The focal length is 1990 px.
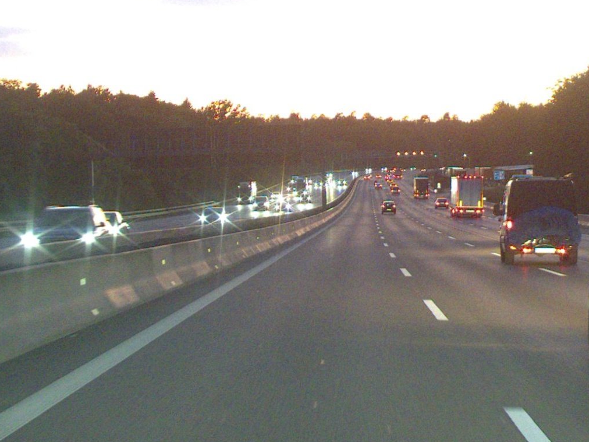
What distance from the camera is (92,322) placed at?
2409 centimetres

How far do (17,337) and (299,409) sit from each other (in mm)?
5556

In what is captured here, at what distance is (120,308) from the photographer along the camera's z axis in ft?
86.9

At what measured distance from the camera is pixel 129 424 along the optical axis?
44.7ft

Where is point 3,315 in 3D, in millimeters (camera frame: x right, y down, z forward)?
(-2804, 902, 19327)

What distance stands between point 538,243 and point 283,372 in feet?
114

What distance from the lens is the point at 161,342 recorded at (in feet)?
70.0

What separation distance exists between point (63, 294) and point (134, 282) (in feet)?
20.8

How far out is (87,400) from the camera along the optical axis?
1501 centimetres

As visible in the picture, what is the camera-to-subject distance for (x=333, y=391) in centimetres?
1586

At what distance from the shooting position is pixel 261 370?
17.8 m

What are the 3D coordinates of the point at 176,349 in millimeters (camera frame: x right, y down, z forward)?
(-1202, 1288, 20285)

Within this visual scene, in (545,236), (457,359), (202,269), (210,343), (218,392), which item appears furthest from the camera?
(545,236)

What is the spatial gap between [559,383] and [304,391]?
87.4 inches

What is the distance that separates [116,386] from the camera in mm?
16304

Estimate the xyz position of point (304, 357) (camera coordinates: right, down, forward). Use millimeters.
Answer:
(99, 1312, 19268)

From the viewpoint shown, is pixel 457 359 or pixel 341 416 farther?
pixel 457 359

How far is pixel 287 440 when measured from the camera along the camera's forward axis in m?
12.5

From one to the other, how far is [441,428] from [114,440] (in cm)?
219

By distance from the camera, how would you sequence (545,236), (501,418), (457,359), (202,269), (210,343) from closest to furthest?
(501,418), (457,359), (210,343), (202,269), (545,236)

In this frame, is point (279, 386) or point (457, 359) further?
point (457, 359)

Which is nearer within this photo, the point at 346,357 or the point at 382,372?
the point at 382,372

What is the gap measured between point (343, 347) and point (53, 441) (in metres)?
8.13
